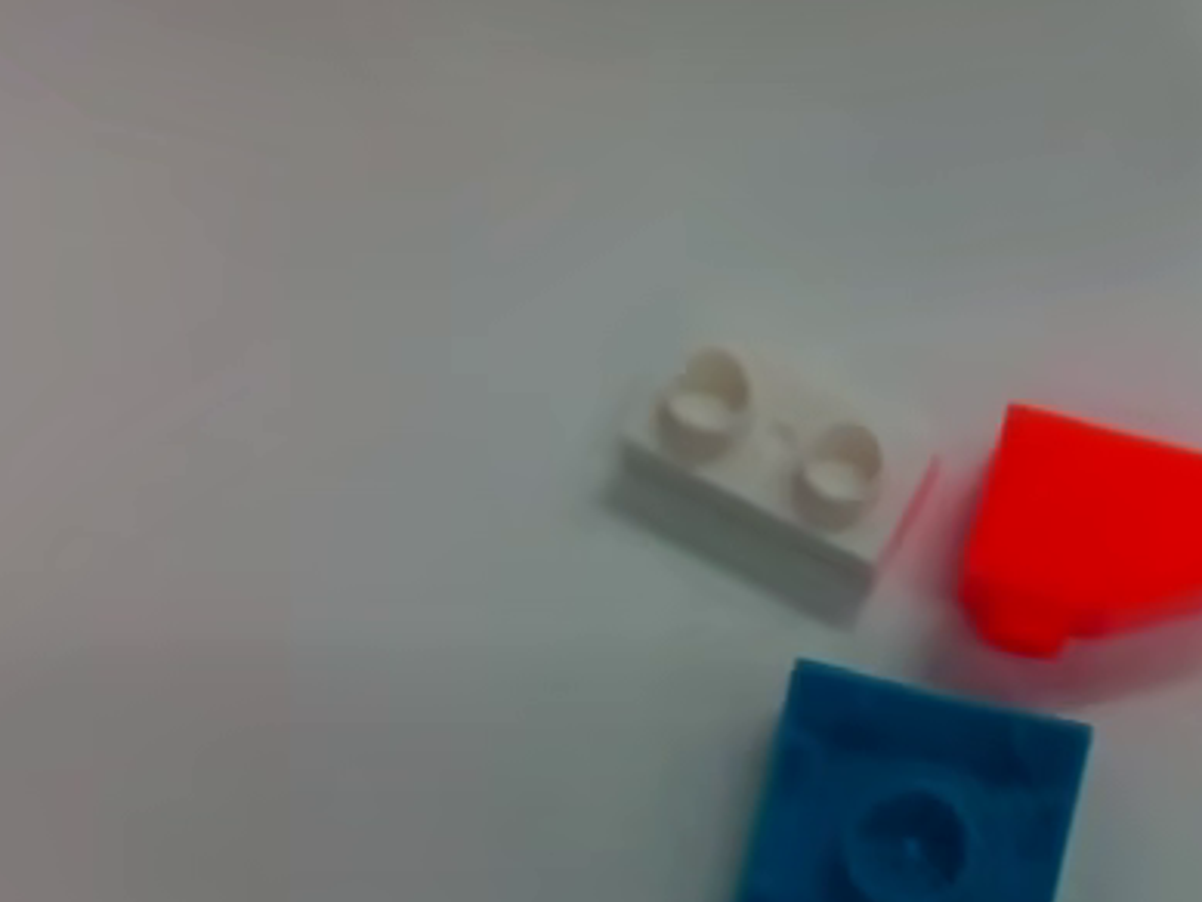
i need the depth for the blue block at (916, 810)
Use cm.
Roughly 19.0 cm from the viewpoint.
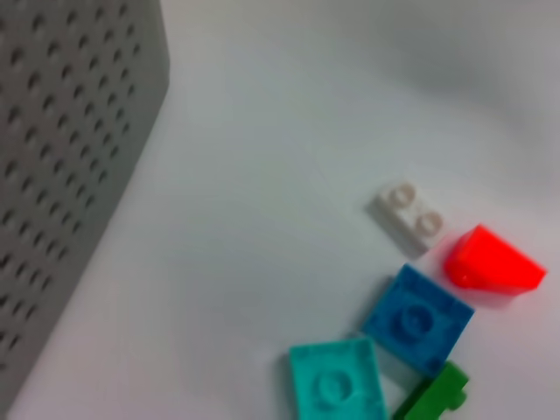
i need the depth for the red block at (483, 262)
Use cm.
Roughly 20.8 cm from the viewpoint.
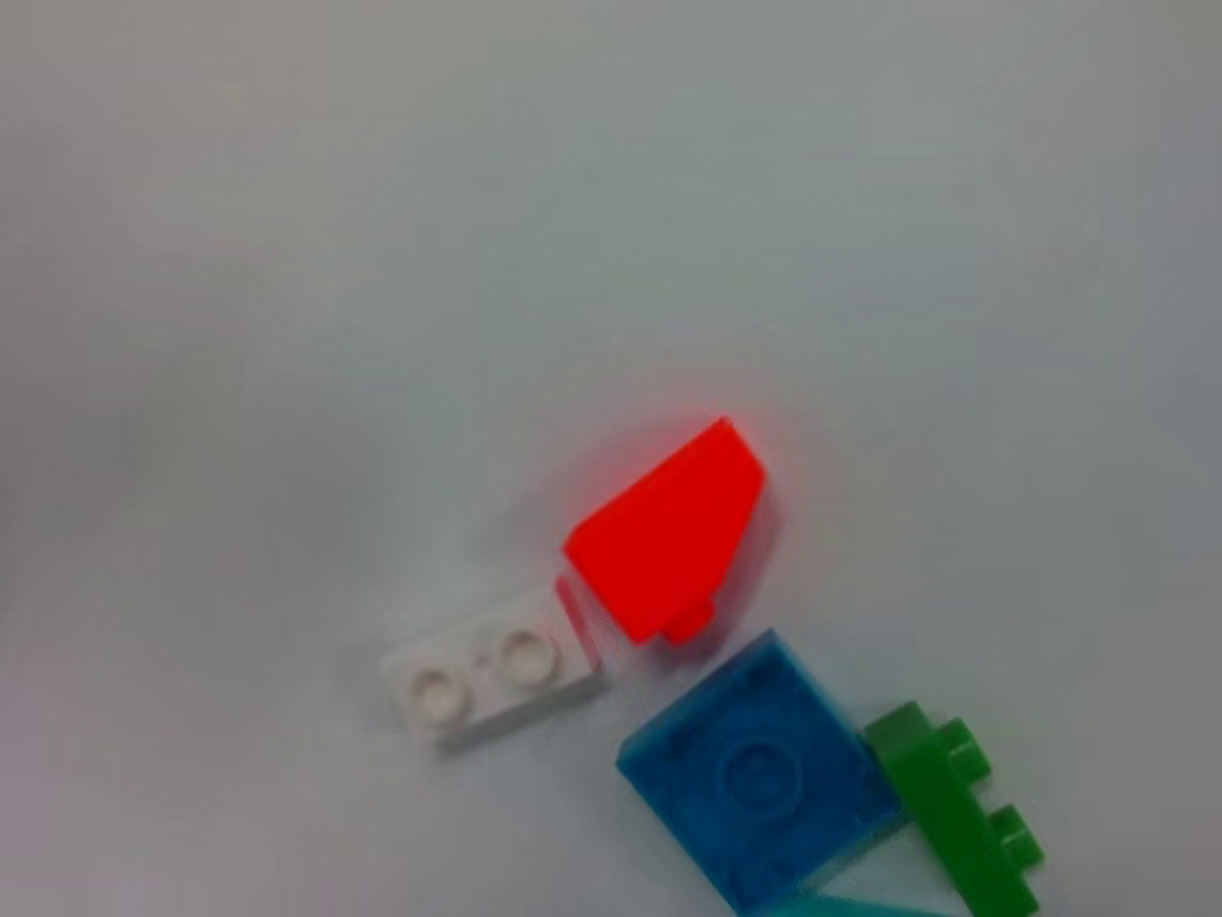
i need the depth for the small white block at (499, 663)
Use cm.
Roughly 17.7 cm from the viewpoint.
